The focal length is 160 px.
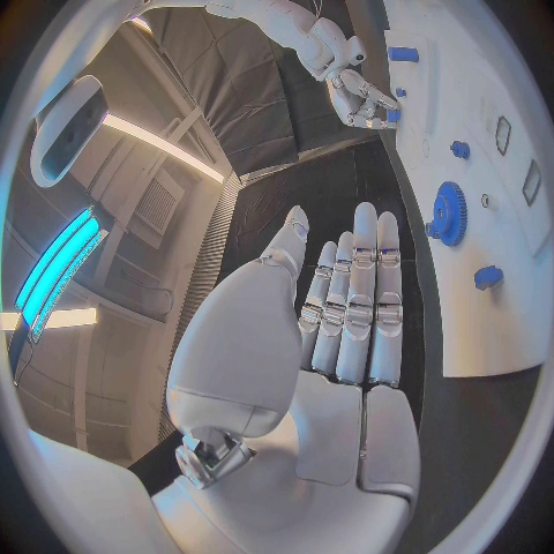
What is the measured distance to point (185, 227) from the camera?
6.170 ft

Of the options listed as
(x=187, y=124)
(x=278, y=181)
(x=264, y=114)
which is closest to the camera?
(x=264, y=114)

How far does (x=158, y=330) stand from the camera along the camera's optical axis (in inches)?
60.33

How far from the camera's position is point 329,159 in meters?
0.99

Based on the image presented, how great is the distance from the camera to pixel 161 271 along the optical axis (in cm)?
165.2

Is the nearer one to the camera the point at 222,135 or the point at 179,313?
the point at 222,135

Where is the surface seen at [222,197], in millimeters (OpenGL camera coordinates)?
(-715, 785, -1778)

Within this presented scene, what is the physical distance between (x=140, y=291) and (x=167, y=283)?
37.7 centimetres

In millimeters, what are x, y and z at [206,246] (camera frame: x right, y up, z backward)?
(-808, 269, -1597)

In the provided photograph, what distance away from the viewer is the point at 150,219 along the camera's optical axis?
1541mm

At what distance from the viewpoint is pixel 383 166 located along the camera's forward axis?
0.73 m

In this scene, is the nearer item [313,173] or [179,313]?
[313,173]

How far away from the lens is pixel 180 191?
1.86 meters

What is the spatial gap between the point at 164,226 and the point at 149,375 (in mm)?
1529

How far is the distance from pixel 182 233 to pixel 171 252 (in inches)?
10.09

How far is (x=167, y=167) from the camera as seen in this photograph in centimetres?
162.1

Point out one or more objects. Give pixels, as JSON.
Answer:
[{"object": "white task board", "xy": [485, 313]}]

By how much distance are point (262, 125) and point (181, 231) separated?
1.54 meters
